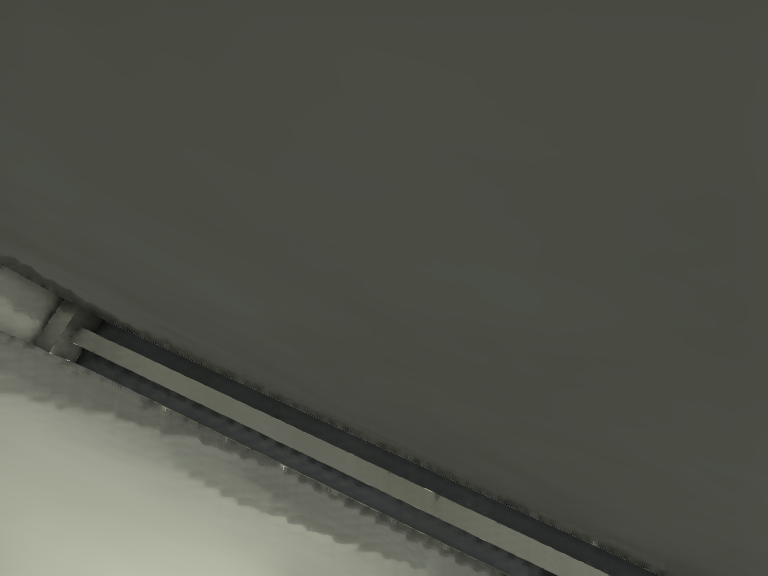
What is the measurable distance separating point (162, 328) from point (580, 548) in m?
1.092

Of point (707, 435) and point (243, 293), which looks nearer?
point (707, 435)

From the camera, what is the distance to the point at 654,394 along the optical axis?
0.859ft

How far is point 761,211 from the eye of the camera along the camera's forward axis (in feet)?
0.417

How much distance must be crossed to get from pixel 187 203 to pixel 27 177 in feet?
0.636

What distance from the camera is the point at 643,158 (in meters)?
0.128

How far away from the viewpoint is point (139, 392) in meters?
1.657

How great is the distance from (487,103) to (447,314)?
0.163 m

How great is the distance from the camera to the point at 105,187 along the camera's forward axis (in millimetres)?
349

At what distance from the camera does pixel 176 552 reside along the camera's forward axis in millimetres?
254

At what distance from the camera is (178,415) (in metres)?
1.533

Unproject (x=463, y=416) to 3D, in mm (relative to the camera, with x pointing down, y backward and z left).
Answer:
(120, -537, -75)

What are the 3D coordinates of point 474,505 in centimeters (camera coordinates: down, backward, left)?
(54.8, -144.5, -22.8)

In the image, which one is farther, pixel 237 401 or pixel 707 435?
pixel 237 401

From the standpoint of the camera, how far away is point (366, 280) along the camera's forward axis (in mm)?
293

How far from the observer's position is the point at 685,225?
0.469 ft

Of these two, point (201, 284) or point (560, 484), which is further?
point (560, 484)

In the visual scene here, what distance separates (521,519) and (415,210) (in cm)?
140.1

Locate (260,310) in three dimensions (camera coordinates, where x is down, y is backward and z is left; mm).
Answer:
(19, -495, 107)

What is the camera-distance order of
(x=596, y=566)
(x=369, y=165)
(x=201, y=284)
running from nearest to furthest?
(x=369, y=165)
(x=201, y=284)
(x=596, y=566)

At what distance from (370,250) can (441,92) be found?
120 millimetres

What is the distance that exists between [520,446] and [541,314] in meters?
0.354

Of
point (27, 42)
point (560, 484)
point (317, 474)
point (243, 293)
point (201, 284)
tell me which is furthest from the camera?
point (317, 474)
